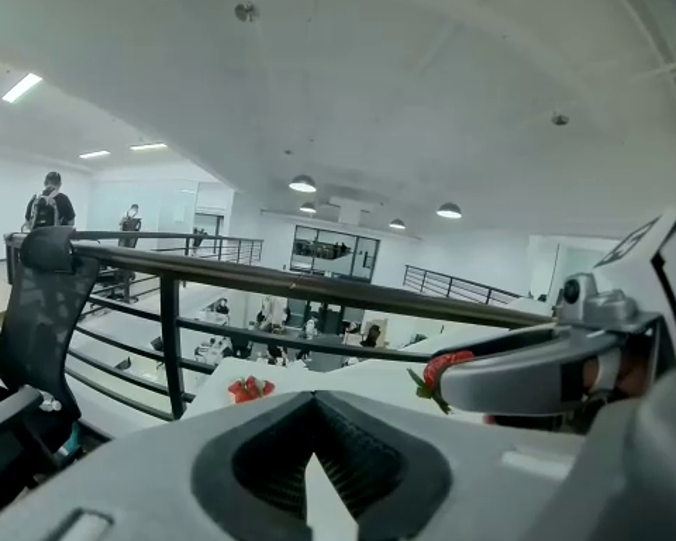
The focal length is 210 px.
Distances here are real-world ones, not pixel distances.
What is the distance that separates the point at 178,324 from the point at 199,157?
3.26 meters

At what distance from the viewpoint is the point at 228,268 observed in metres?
0.61

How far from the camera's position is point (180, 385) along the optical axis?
2.171ft

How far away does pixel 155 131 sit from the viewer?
1707mm

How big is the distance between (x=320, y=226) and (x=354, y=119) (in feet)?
14.16

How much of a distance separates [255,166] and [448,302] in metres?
5.24

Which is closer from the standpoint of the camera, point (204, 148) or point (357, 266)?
point (204, 148)

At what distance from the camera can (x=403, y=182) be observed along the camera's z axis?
531.2 cm

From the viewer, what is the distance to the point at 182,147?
2263mm

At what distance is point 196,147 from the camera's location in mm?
2535

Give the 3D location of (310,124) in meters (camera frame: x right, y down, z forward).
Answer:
(-0.457, -2.759, 3.611)

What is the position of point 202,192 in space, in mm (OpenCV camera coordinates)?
(-3467, -2121, 4760)

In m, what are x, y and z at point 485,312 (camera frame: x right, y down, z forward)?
(0.586, 0.152, 0.754)

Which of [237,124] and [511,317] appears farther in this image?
[237,124]

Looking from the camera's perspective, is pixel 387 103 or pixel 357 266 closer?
pixel 387 103

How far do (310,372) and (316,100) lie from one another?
155.43 inches

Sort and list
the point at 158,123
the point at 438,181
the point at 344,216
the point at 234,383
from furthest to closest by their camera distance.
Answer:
the point at 344,216
the point at 438,181
the point at 158,123
the point at 234,383

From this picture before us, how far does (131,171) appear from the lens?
12.253ft

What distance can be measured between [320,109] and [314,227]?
4.45 meters

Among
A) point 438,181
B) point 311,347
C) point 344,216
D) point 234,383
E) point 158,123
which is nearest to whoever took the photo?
point 234,383

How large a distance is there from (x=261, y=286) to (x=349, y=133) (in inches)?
164.39

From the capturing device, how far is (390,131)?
3597 millimetres

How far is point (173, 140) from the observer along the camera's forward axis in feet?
6.74
